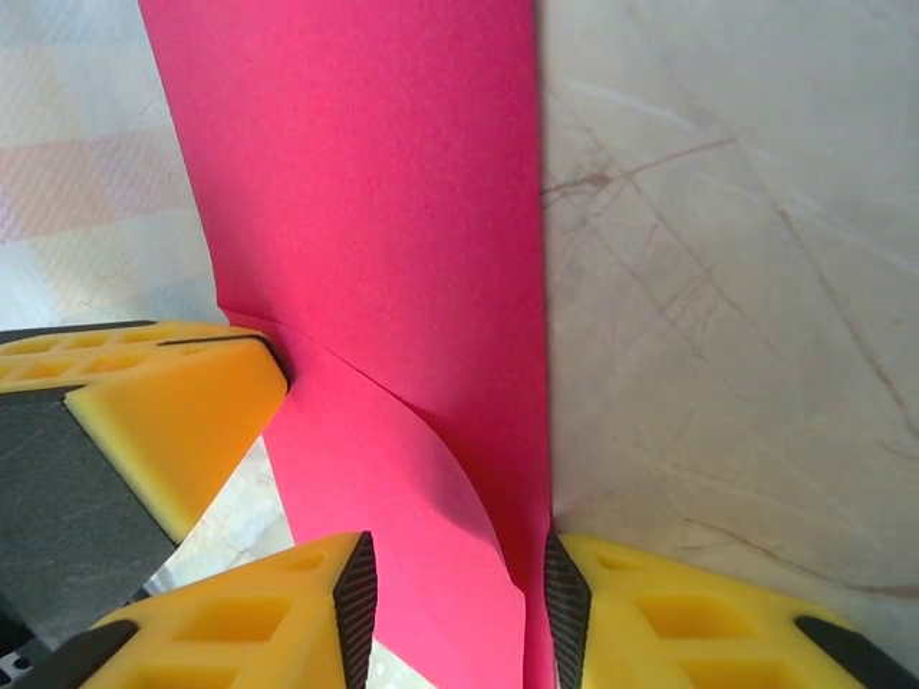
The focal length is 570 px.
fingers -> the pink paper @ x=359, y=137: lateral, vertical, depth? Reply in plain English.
0.6 inches to the left, 2.5 inches up and 0.9 inches forward from the fingertips.
